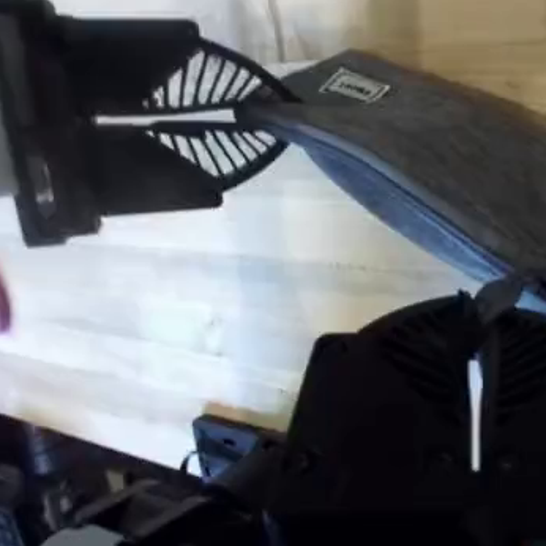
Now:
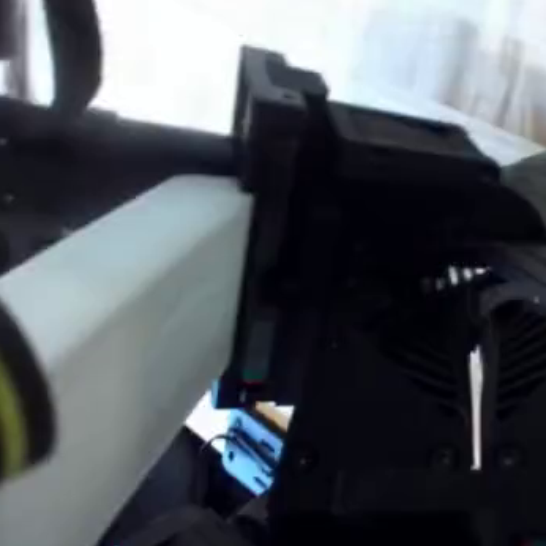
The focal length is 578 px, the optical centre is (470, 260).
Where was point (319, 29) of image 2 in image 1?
hidden
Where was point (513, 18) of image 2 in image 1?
out of view
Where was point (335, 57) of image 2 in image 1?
hidden
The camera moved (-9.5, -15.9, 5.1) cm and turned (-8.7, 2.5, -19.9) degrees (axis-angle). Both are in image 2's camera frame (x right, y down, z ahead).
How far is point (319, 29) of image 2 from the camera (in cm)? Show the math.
Match in image 1: hidden, so can't triangulate
Depth by eye ≈ 35.4 cm
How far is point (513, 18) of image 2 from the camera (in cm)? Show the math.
Match in image 1: out of view, so can't triangulate
Depth by eye ≈ 29.6 cm
